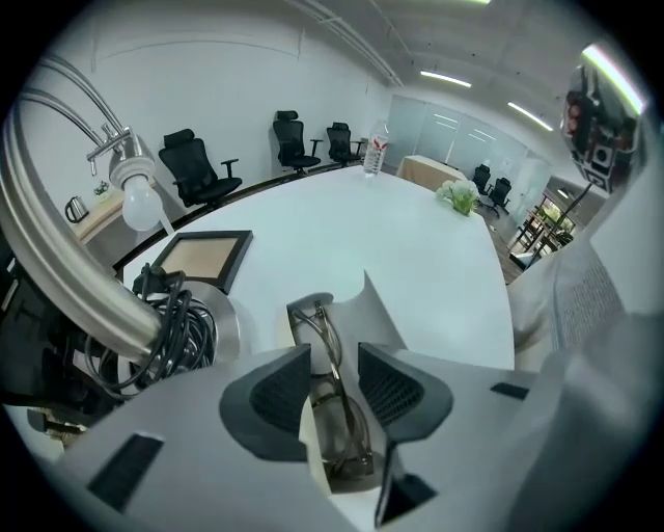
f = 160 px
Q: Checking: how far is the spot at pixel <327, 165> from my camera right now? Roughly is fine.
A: around 11 ft
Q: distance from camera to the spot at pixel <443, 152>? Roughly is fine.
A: around 11 ft
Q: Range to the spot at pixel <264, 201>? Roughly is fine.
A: around 1 ft
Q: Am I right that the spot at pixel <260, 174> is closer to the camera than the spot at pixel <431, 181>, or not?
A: no
